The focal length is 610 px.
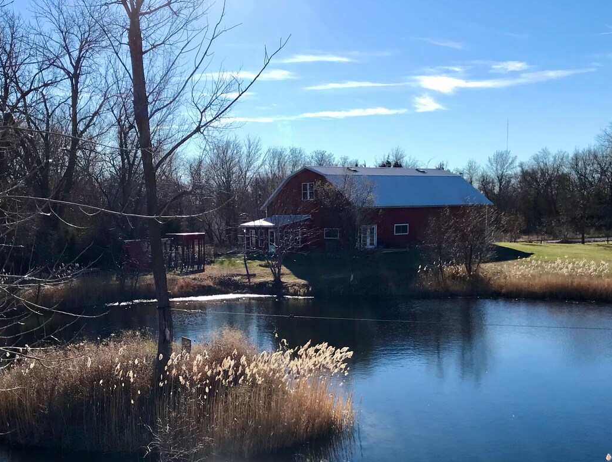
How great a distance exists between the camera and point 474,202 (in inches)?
1472

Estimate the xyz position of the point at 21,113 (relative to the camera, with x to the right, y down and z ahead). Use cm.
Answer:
(-279, -115, 591)

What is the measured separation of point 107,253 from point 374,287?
12988 millimetres

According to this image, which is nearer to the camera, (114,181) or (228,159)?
(114,181)

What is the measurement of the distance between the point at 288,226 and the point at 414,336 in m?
16.4

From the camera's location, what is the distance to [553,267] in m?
26.0

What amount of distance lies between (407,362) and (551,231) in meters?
40.6

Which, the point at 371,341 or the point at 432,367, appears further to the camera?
the point at 371,341

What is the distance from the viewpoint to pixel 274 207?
125 ft

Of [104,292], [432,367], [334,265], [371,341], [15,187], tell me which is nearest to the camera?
[15,187]

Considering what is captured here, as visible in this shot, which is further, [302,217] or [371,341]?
[302,217]

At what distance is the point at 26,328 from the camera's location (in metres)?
18.6

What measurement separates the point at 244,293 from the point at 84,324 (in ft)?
28.8

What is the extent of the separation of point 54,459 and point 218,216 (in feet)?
127

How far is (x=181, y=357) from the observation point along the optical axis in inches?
416

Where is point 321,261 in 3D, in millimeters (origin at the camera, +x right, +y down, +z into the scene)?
(791, 1622, 31906)

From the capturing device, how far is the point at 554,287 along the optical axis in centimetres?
2376

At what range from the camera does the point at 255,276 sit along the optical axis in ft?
93.3

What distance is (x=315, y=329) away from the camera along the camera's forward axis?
18940mm

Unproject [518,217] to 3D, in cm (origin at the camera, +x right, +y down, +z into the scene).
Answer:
(1737, -111, 5000)

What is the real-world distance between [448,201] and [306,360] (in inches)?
1135

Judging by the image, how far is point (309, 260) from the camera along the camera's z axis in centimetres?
3243

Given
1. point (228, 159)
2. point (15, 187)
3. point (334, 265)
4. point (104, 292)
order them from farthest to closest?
point (228, 159) → point (334, 265) → point (104, 292) → point (15, 187)
